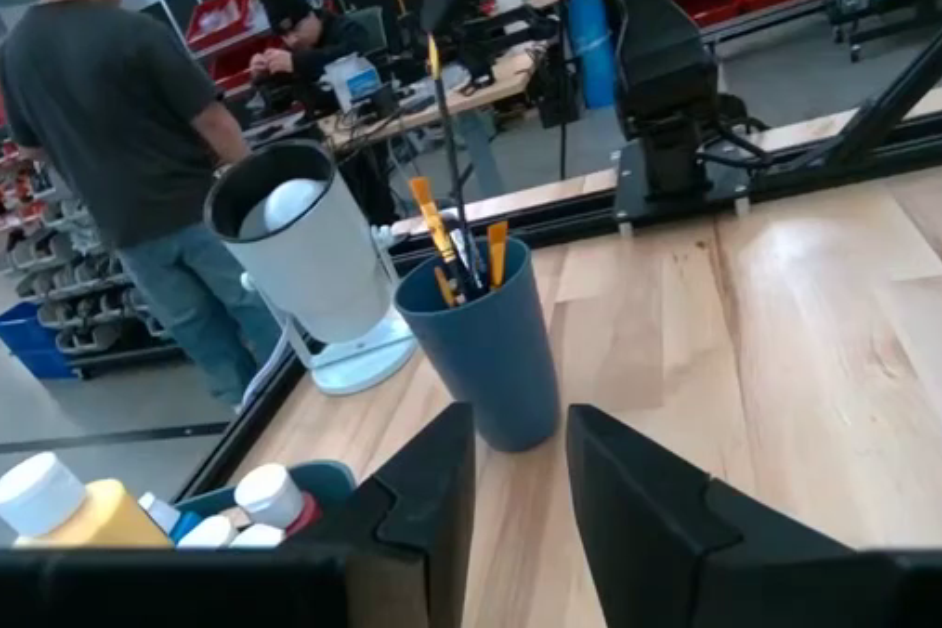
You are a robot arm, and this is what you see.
The alignment correction needed for the white cap @ [65, 506] in the gripper's frame is 175mm to the left and 95mm down.
The distance from the camera to the white cap @ [65, 506] is 242mm.
